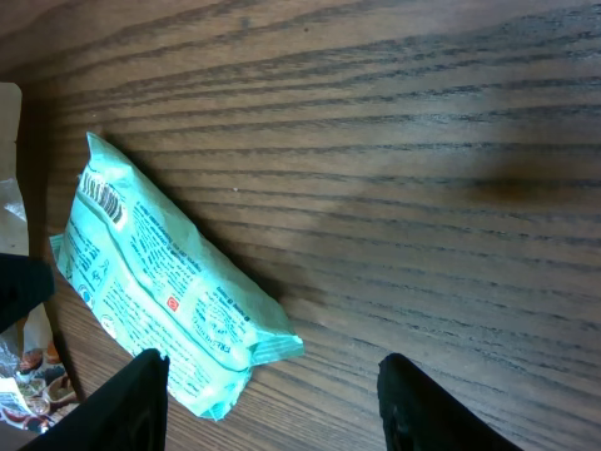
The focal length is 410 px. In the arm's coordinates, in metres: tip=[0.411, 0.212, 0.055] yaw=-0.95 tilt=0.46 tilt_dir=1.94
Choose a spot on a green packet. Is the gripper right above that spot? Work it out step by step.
Green packet: at (175, 302)
Going straight down, the gripper lands at: (358, 273)
Gap right in the image ≈ -0.064 m
Gap up in the image ≈ -0.016 m
Image right, in the arm's axes = (cos(yaw), sin(yaw)) = (cos(-0.95), sin(-0.95)) = (0.582, -0.813)
Image up, in the arm's axes = (-sin(yaw), cos(yaw)) = (0.813, 0.582)
Move = gap right * image right + gap up * image up = -0.064 * (0.582, -0.813) + (-0.016) * (0.813, 0.582) = (-0.050, 0.043) m
Target = tip + move = (0.411, 0.212) + (-0.050, 0.043) = (0.361, 0.255) m
Length of the move = sqrt((-0.050)^2 + 0.043^2) = 0.066 m
Lined up (within 0.02 m)? 0.066 >= 0.02, so no
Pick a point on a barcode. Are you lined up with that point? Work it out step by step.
Barcode: at (100, 192)
Going straight down, the gripper lands at: (358, 273)
Gap right in the image ≈ -0.108 m
Gap up in the image ≈ 0.022 m
Image right, in the arm's axes = (cos(yaw), sin(yaw)) = (cos(-0.95), sin(-0.95)) = (0.582, -0.813)
Image up, in the arm's axes = (-sin(yaw), cos(yaw)) = (0.813, 0.582)
Move = gap right * image right + gap up * image up = -0.108 * (0.582, -0.813) + 0.022 * (0.813, 0.582) = (-0.045, 0.101) m
Target = tip + move = (0.411, 0.212) + (-0.045, 0.101) = (0.366, 0.313) m
Length of the move = sqrt((-0.045)^2 + 0.101^2) = 0.111 m
Lined up (within 0.02 m)? 0.111 >= 0.02, so no
